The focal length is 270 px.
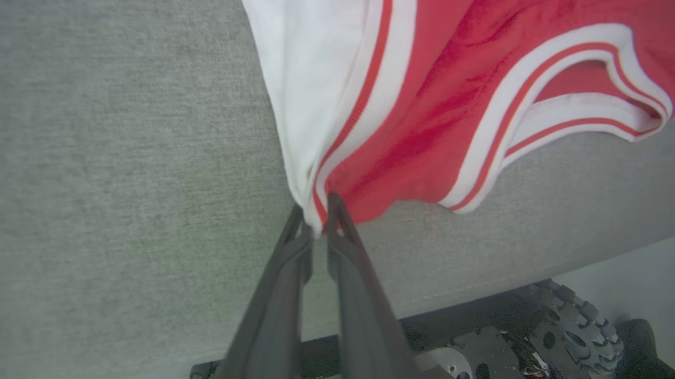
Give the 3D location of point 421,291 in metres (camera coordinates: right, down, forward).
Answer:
(0.043, 0.052, 0.137)

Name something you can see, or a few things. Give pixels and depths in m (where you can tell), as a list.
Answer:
- garment (420, 104): 0.111 m
- wheel (572, 331)

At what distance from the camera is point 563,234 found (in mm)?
151

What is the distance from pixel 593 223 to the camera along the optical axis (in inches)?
6.19

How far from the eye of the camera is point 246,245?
111mm

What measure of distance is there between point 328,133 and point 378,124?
0.020 metres

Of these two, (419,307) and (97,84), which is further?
(419,307)

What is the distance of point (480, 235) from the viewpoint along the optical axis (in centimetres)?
13.8

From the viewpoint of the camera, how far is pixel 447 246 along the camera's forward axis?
0.134 meters

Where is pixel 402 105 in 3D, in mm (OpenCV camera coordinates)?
(25, -32, 100)

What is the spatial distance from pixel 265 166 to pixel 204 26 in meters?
0.058

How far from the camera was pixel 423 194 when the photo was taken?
0.395ft

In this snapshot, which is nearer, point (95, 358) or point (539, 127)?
point (95, 358)

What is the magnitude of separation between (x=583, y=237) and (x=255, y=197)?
7.58 inches

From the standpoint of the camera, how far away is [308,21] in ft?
0.296

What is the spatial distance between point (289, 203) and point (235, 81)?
2.09 inches

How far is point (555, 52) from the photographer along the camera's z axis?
11.6 centimetres
